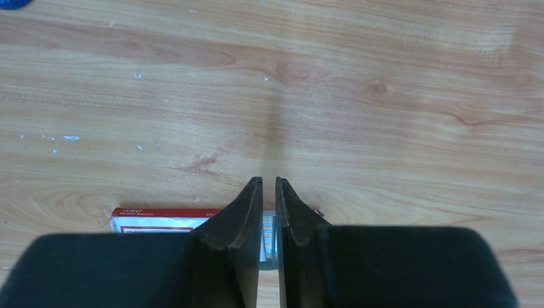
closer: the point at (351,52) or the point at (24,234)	The point at (351,52).
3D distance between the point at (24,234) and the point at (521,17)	315 mm.
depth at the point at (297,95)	154 mm.
